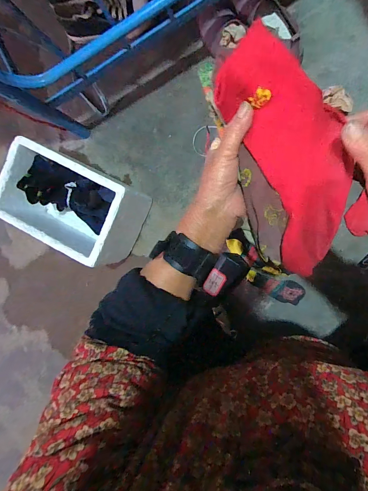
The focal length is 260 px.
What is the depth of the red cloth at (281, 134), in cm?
27.3
